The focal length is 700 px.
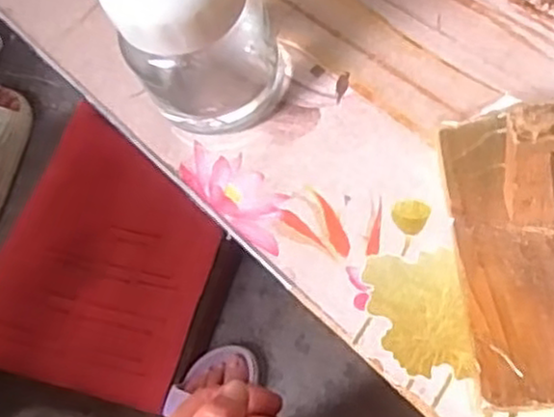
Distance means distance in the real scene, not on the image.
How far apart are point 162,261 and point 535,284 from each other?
0.664 m

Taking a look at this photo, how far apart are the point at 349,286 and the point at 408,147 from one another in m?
0.083

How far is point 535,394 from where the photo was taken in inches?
11.82

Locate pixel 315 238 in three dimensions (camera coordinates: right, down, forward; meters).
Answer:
(0.021, 0.015, 0.370)

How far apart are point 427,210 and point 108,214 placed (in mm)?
663

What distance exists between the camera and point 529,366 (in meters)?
0.305

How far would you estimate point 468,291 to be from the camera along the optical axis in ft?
1.064

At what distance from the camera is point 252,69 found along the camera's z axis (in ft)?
1.285

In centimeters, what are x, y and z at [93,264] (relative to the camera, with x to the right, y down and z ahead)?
(-22.3, 6.4, 94.3)

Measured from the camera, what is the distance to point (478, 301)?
1.052ft

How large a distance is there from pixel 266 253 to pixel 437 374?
106 millimetres

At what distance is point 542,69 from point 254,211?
0.601ft

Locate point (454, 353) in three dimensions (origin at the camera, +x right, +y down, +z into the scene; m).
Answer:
(0.085, 0.068, 0.332)

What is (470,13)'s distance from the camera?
40.5 cm

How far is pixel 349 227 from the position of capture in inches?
14.49

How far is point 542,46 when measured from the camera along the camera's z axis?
1.265ft

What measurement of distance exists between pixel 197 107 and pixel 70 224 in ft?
1.978

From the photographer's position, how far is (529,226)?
1.074 ft
